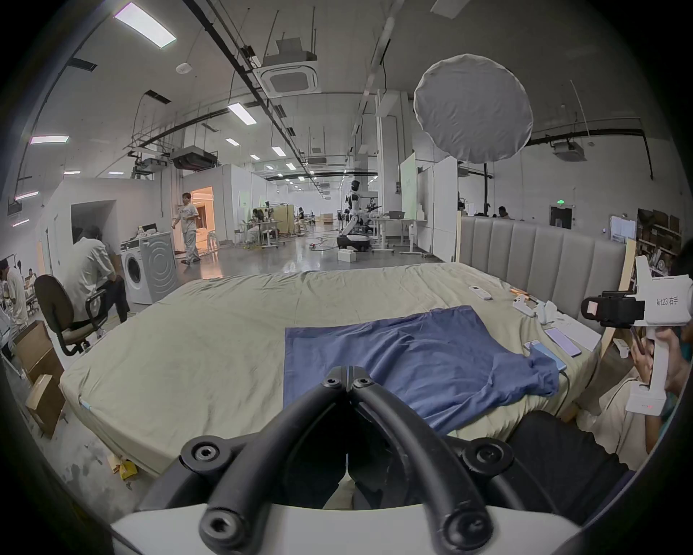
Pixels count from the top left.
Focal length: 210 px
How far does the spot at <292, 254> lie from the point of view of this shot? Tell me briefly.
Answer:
Seen from the camera, the spot at <292, 254> lies at a depth of 179.2 inches.
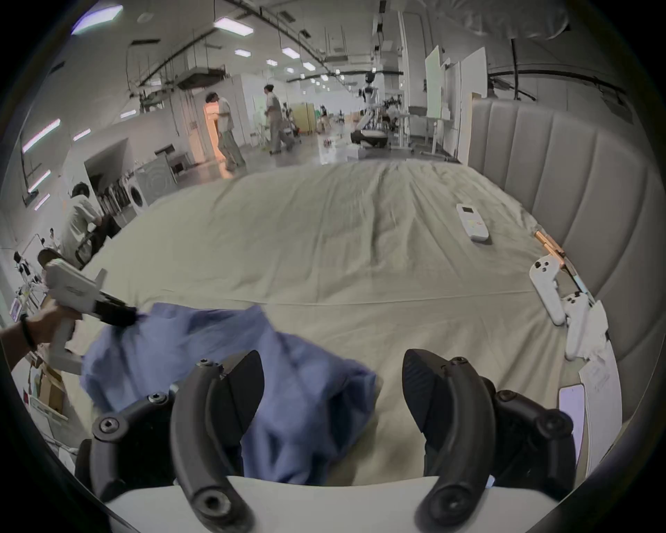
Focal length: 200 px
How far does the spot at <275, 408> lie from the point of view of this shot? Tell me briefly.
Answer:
Seen from the camera, the spot at <275, 408> lies at a depth of 5.8 inches.
